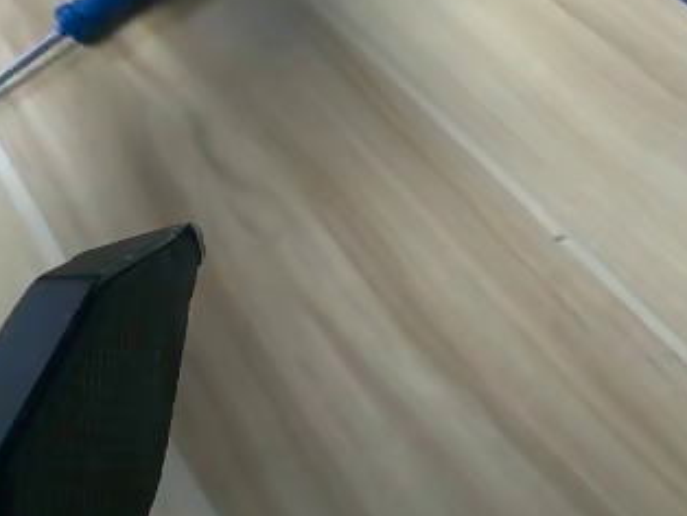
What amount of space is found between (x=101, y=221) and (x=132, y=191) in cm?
1.6

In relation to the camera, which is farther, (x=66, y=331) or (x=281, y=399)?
(x=281, y=399)

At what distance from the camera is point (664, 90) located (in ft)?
0.924

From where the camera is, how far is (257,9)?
1.163 feet

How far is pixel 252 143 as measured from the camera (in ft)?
1.060

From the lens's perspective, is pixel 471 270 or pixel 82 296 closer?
pixel 82 296

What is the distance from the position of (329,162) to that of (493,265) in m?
0.073

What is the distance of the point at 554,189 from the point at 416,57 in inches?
3.07

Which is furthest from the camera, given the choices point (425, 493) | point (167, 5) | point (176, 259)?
point (167, 5)

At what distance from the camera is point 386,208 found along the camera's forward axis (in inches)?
11.53

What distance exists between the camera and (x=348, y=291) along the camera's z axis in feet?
0.929

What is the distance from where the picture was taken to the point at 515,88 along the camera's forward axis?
11.77 inches

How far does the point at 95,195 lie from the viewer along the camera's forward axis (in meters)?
0.332

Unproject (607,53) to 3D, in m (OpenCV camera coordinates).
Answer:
(0.095, -0.073, 0.296)

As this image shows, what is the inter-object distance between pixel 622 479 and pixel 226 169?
0.174 metres

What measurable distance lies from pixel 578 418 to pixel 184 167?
170 mm

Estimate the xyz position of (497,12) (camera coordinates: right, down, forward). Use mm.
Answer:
(59, -93, 316)

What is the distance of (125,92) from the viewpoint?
1.162 ft

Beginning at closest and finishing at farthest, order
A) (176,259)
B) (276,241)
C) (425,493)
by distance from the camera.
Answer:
1. (176,259)
2. (425,493)
3. (276,241)

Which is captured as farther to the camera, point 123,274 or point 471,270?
point 471,270

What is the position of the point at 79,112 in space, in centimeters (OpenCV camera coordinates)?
(-10.6, -6.0, 35.6)

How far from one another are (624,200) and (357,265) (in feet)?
0.293

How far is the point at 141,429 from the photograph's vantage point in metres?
0.087
